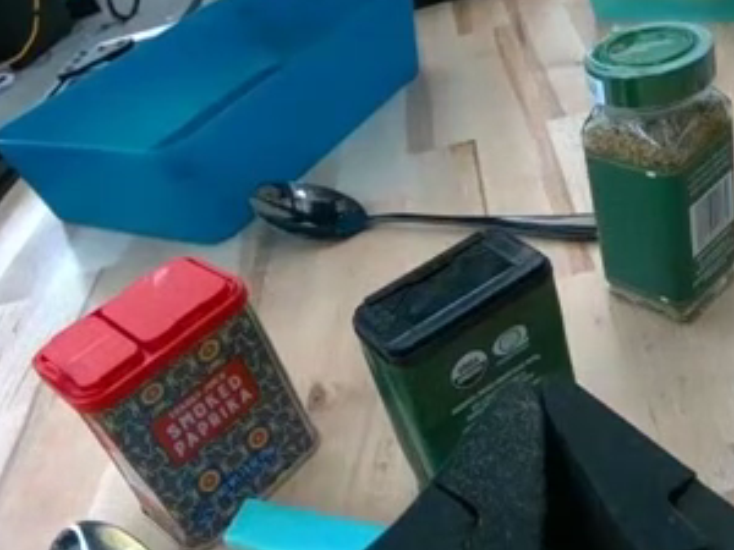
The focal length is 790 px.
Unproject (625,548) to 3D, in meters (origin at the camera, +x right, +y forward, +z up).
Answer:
(0.021, 0.062, -0.022)

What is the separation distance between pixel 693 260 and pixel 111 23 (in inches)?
151.48

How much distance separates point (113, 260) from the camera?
487 millimetres

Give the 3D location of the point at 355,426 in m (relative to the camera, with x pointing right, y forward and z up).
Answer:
(-0.004, 0.319, -0.060)

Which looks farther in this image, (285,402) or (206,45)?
(206,45)

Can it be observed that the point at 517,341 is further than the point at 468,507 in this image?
Yes

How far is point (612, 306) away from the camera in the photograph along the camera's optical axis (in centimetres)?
32.7

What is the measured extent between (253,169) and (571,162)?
0.184m

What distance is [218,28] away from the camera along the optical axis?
2.165 feet

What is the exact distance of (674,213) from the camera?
0.902 feet

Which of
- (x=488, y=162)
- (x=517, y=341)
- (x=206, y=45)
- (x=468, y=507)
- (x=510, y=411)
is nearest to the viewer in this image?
(x=468, y=507)

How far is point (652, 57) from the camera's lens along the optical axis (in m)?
0.259

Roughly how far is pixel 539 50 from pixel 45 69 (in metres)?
3.333

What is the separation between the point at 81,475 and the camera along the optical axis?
0.344 m

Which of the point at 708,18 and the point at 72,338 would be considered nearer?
the point at 72,338

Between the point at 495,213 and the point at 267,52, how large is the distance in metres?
0.350

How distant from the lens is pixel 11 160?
1.663 feet

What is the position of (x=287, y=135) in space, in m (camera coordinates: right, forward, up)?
(-0.047, 0.491, 0.085)

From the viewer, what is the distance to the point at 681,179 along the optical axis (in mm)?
265

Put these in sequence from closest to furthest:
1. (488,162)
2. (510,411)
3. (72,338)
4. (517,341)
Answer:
(510,411)
(517,341)
(72,338)
(488,162)

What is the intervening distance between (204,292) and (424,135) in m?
0.268

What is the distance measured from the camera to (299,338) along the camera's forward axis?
1.240 feet
